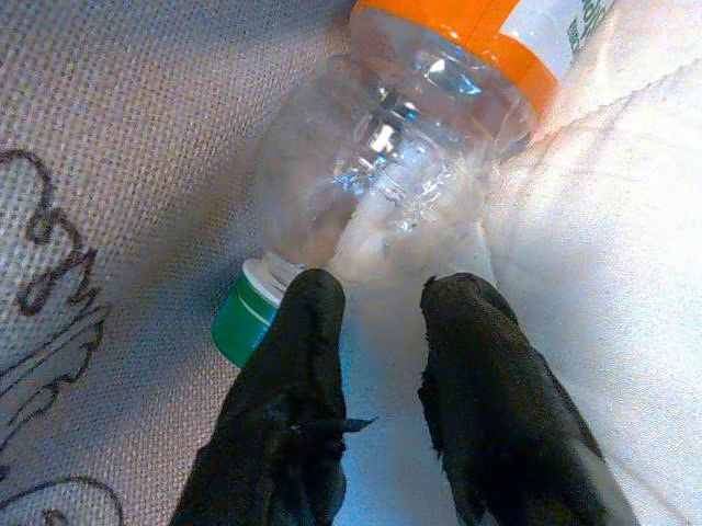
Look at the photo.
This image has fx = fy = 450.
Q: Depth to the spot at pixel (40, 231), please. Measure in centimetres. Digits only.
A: 7.7
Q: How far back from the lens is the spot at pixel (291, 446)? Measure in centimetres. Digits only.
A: 6.3
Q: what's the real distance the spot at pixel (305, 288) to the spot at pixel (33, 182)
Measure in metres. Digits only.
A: 0.051
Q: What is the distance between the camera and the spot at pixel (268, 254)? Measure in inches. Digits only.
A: 4.4
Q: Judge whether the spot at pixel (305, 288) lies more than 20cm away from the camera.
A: No
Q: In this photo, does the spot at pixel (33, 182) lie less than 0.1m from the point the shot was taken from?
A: Yes
